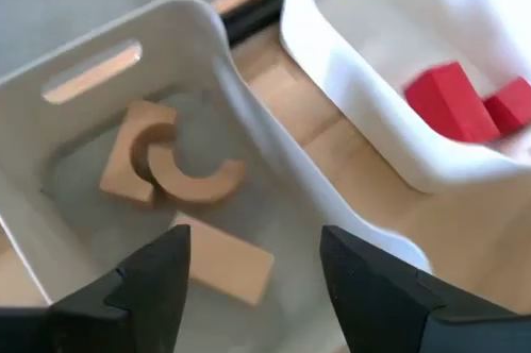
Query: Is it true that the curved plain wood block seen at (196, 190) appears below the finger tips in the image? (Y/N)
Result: N
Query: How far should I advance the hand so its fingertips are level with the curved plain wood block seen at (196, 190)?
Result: 9.5 centimetres
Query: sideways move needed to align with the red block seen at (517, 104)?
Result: right by 19.4 centimetres
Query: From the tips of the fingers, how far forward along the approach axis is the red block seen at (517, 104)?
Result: 15.1 centimetres
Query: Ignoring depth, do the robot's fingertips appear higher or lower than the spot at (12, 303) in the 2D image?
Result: higher
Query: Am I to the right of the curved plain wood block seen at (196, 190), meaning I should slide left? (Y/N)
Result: Y
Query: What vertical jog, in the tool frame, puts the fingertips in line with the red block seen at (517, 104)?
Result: up by 2.5 centimetres
